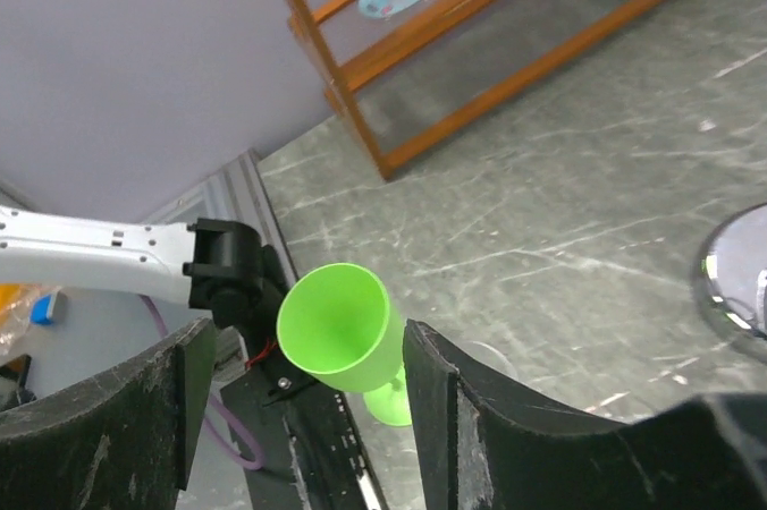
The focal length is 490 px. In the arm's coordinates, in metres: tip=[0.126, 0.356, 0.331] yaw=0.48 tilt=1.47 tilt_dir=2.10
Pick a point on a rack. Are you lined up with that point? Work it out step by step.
Rack: at (347, 76)
Going straight down, the gripper lands at: (478, 498)
Error right in the image ≈ -0.042 m
Error up in the image ≈ 0.360 m
Image right, in the arm's axes = (cos(yaw), sin(yaw)) = (cos(0.48), sin(0.48)) = (0.887, 0.462)
Image up, in the arm's axes = (-sin(yaw), cos(yaw)) = (-0.462, 0.887)
Move = error right × image right + error up × image up = -0.042 × (0.887, 0.462) + 0.360 × (-0.462, 0.887) = (-0.204, 0.300) m
Goal = tip + move = (0.126, 0.356) + (-0.204, 0.300) = (-0.078, 0.656) m
Distance to move = √((-0.204)² + 0.300²) = 0.363 m
Lined up (within 0.02 m)? 0.363 ≥ 0.02, so no
